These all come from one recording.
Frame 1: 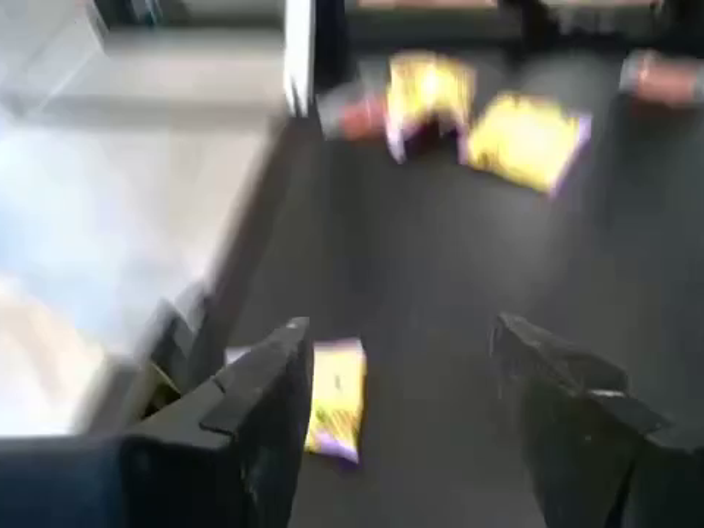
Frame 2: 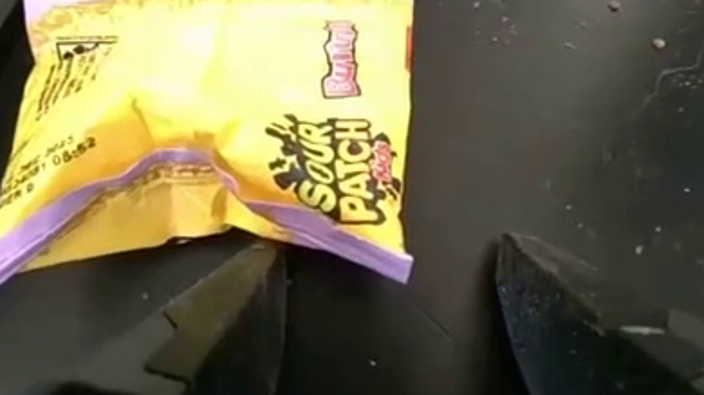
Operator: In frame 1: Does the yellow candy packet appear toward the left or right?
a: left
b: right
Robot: b
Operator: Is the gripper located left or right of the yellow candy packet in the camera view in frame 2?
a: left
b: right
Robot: b
